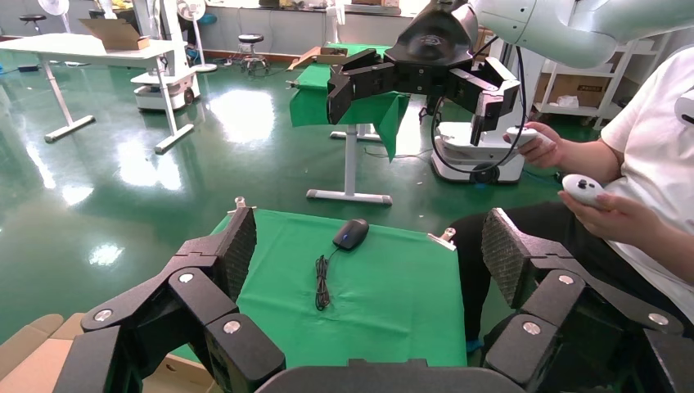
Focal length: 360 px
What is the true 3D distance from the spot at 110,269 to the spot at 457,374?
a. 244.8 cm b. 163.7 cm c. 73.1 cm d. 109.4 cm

a

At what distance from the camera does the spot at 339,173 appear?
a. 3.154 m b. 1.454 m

a

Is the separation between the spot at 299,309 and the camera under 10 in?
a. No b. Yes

a

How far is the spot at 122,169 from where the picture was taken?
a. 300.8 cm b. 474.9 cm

a

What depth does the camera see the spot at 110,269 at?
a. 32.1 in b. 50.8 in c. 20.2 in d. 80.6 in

d

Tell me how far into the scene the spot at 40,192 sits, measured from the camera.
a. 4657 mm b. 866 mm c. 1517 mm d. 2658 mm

d

